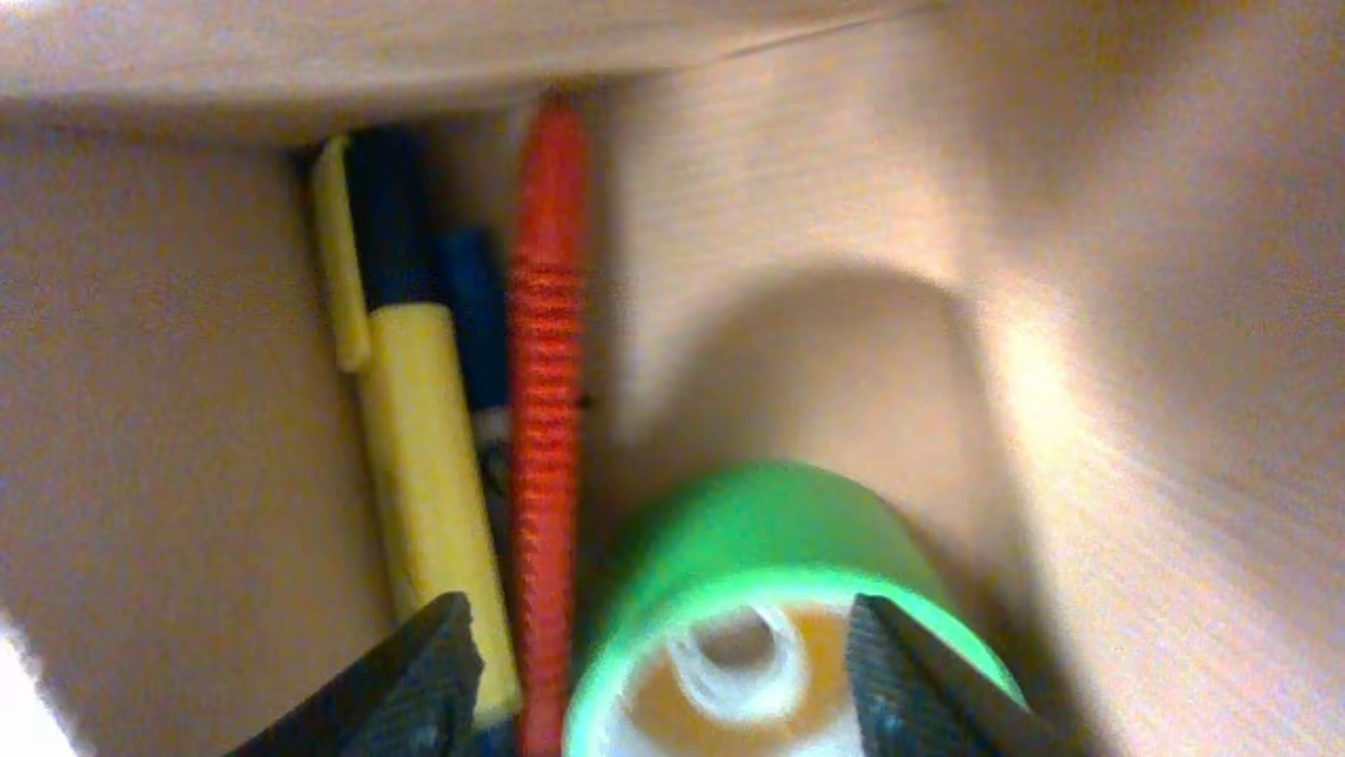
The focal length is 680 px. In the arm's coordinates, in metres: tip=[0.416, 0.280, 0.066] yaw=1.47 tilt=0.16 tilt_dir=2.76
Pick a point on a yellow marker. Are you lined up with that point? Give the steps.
Yellow marker: pixel (431, 484)
Spot straight below the gripper: (654, 440)
Offset right in the picture ≈ -0.042 m
Offset up in the picture ≈ 0.006 m (measured in the arm's xy plane; from this camera angle, the point appears below the landing spot)
Picture right, in the arm's axes = (cos(yaw), sin(yaw)) = (cos(1.47), sin(1.47)) = (0.101, 0.995)
Picture up, in the arm's axes = (-sin(yaw), cos(yaw)) = (-0.995, 0.101)
Move = offset right · picture right + offset up · picture up = -0.042 · (0.101, 0.995) + 0.006 · (-0.995, 0.101) = (-0.010, -0.041) m
Target = tip + move = (0.416, 0.280) + (-0.010, -0.041) = (0.406, 0.239) m
Distance to move = √((-0.010)² + (-0.041)²) = 0.042 m
Lined up (within 0.02 m)? 0.042 ≥ 0.02, so no
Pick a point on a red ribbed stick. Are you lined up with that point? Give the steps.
Red ribbed stick: pixel (545, 379)
Spot straight below the gripper: (654, 440)
Offset right in the picture ≈ -0.022 m
Offset up in the picture ≈ 0.024 m
Picture right, in the arm's axes = (cos(yaw), sin(yaw)) = (cos(1.47), sin(1.47)) = (0.101, 0.995)
Picture up, in the arm's axes = (-sin(yaw), cos(yaw)) = (-0.995, 0.101)
Move = offset right · picture right + offset up · picture up = -0.022 · (0.101, 0.995) + 0.024 · (-0.995, 0.101) = (-0.026, -0.019) m
Target = tip + move = (0.416, 0.280) + (-0.026, -0.019) = (0.390, 0.261) m
Distance to move = √((-0.026)² + (-0.019)²) = 0.032 m
Lined up (within 0.02 m)? 0.032 ≥ 0.02, so no
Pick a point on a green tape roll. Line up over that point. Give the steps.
Green tape roll: pixel (768, 558)
Spot straight below the gripper: (654, 440)
Offset right in the picture ≈ 0.020 m
Offset up in the picture ≈ -0.007 m
Picture right, in the arm's axes = (cos(yaw), sin(yaw)) = (cos(1.47), sin(1.47)) = (0.101, 0.995)
Picture up, in the arm's axes = (-sin(yaw), cos(yaw)) = (-0.995, 0.101)
Move = offset right · picture right + offset up · picture up = 0.020 · (0.101, 0.995) + (-0.007) · (-0.995, 0.101) = (0.009, 0.019) m
Target = tip + move = (0.416, 0.280) + (0.009, 0.019) = (0.425, 0.299) m
Distance to move = √(0.009² + 0.019²) = 0.021 m
Lined up already (within 0.02 m)? 0.021 ≥ 0.02, so no
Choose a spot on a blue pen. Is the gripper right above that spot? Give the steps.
Blue pen: pixel (473, 316)
Spot straight below the gripper: (654, 440)
Offset right in the picture ≈ -0.038 m
Offset up in the picture ≈ 0.033 m
Picture right, in the arm's axes = (cos(yaw), sin(yaw)) = (cos(1.47), sin(1.47)) = (0.101, 0.995)
Picture up, in the arm's axes = (-sin(yaw), cos(yaw)) = (-0.995, 0.101)
Move = offset right · picture right + offset up · picture up = -0.038 · (0.101, 0.995) + 0.033 · (-0.995, 0.101) = (-0.037, -0.034) m
Target = tip + move = (0.416, 0.280) + (-0.037, -0.034) = (0.379, 0.246) m
Distance to move = √((-0.037)² + (-0.034)²) = 0.050 m
Lined up (within 0.02 m)? 0.050 ≥ 0.02, so no
